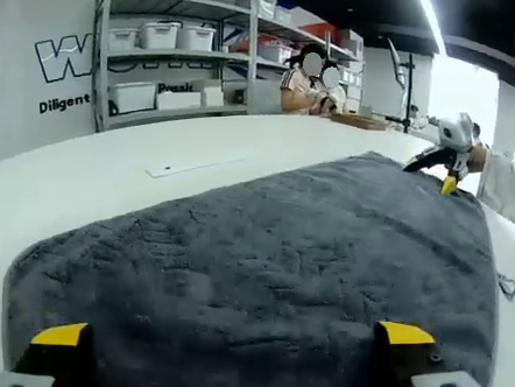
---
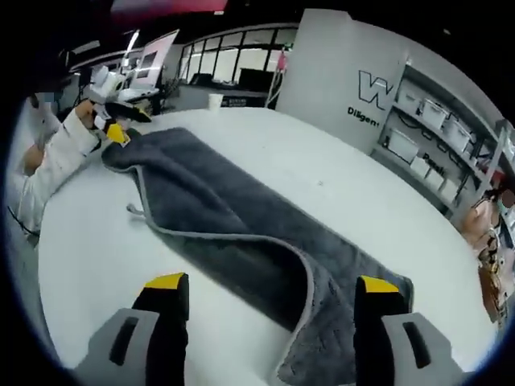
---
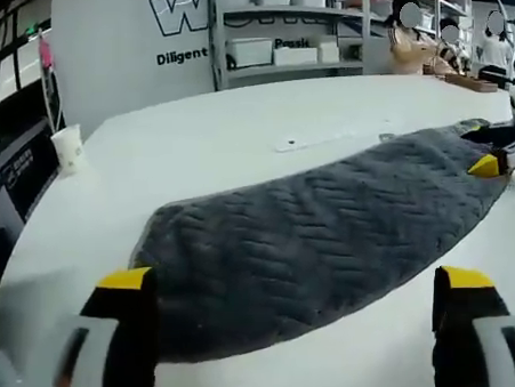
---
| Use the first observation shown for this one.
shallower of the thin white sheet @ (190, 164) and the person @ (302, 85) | the thin white sheet |
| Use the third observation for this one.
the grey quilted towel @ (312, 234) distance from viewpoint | 196 mm |
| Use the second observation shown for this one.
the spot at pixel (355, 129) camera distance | 2098 mm |
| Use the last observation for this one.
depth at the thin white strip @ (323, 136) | 396 mm |
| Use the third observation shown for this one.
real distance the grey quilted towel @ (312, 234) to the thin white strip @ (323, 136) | 249 mm |
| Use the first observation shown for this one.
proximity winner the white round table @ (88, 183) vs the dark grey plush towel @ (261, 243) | the dark grey plush towel |
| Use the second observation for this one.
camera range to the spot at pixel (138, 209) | 203 mm |
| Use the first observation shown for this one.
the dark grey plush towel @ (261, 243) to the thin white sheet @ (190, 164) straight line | 246 mm |
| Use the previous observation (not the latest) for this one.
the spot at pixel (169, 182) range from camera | 234 mm |
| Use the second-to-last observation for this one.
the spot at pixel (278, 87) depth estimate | 2273 mm |
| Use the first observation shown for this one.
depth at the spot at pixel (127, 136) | 645 mm |
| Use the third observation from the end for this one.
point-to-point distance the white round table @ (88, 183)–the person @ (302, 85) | 1593 mm |
